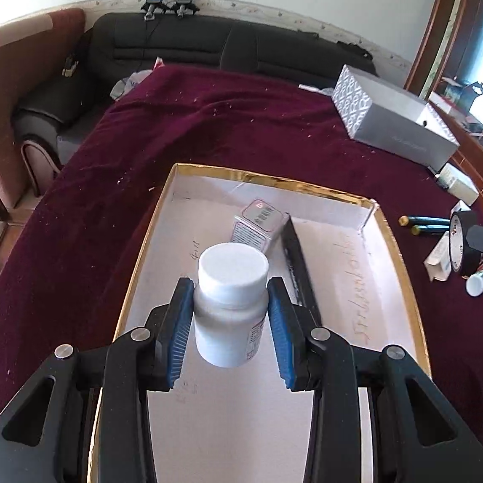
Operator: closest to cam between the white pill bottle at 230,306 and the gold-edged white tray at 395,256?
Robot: The white pill bottle is closest.
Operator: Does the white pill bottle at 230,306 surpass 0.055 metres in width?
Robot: No.
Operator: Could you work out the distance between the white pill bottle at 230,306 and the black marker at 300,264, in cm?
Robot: The distance is about 13.0 centimetres.
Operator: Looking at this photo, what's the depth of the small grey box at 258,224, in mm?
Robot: The small grey box at 258,224 sits about 190 millimetres away.
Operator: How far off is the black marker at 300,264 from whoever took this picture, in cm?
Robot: 21.1 centimetres or so.
